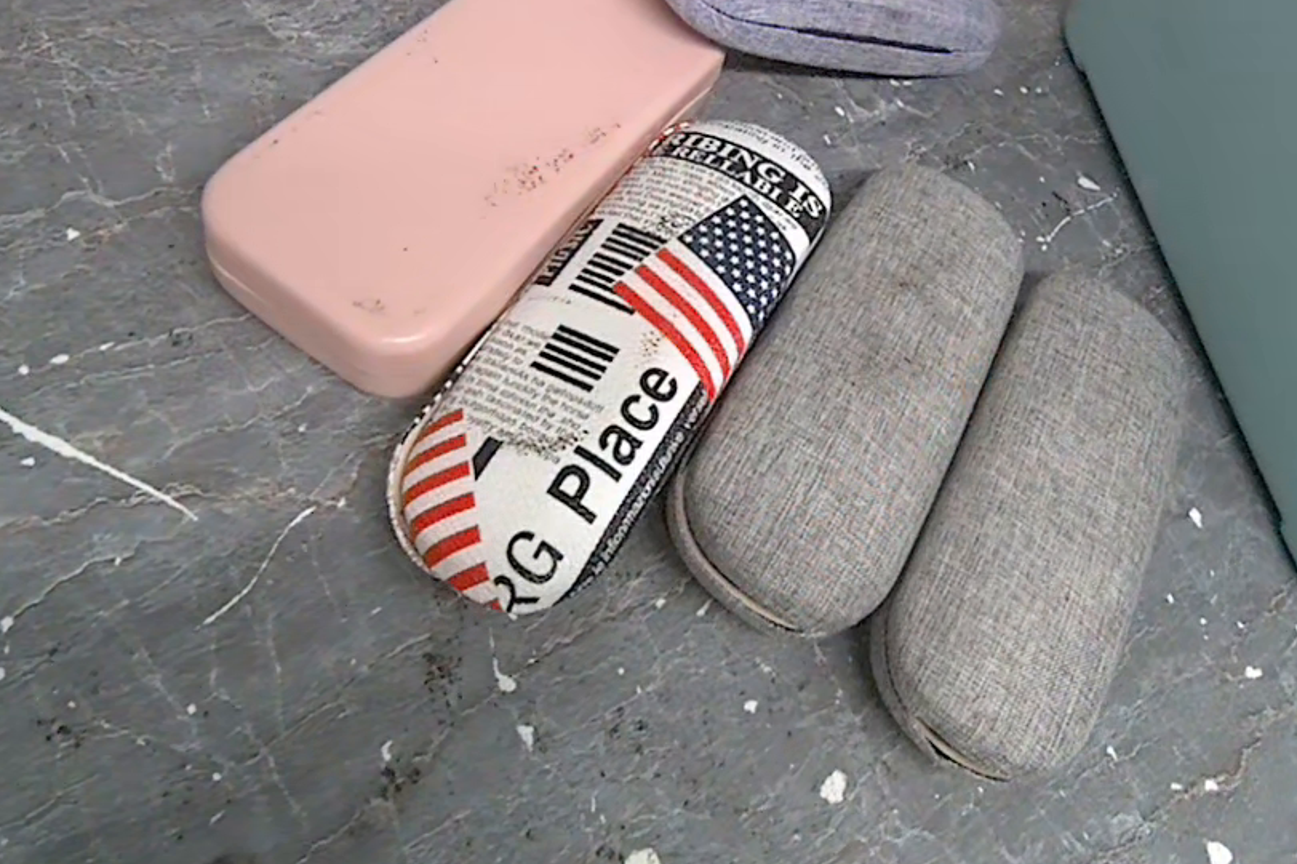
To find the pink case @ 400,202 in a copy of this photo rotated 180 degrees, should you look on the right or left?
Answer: right
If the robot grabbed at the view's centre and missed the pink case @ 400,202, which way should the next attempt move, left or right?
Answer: left
